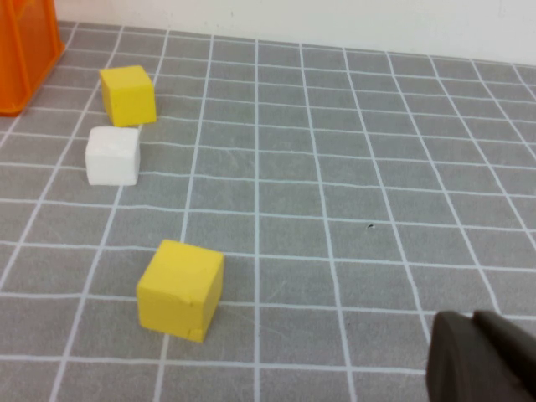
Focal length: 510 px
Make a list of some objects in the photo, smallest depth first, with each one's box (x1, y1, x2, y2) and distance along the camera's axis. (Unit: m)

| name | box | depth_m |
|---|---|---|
| yellow cube | [137, 240, 224, 343] | 0.248 |
| white cube | [85, 126, 140, 186] | 0.344 |
| yellow cube | [100, 65, 157, 127] | 0.400 |
| orange plastic bin | [0, 0, 64, 116] | 0.410 |

